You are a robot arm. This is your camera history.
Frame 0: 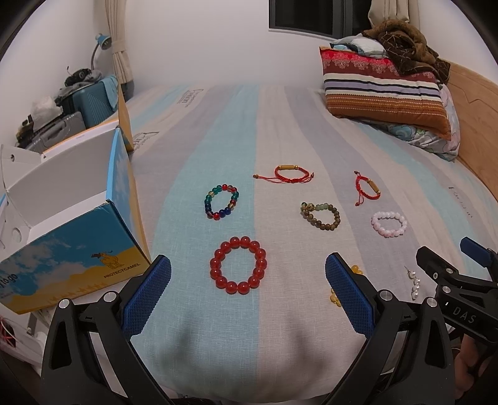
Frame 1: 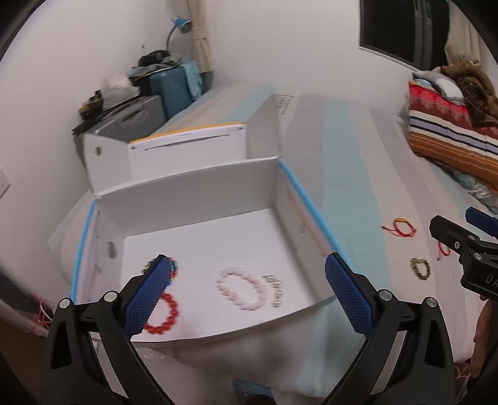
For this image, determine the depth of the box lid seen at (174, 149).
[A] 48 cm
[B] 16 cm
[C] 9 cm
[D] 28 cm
[A]

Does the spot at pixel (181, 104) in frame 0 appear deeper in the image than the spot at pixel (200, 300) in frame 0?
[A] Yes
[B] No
[A]

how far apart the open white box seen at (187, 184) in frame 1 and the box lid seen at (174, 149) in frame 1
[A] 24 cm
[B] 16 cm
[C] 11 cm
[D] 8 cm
[A]

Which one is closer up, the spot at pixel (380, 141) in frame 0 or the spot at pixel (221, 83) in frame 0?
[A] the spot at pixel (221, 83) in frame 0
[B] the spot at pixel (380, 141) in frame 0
[B]

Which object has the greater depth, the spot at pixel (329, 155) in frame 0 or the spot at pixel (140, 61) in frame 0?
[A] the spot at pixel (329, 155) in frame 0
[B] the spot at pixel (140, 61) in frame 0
[B]

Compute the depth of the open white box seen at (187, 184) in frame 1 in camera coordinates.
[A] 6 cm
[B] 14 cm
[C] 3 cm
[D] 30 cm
[D]

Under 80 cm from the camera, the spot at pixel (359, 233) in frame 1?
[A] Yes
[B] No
[A]

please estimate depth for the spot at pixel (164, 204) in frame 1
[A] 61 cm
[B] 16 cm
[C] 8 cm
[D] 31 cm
[D]

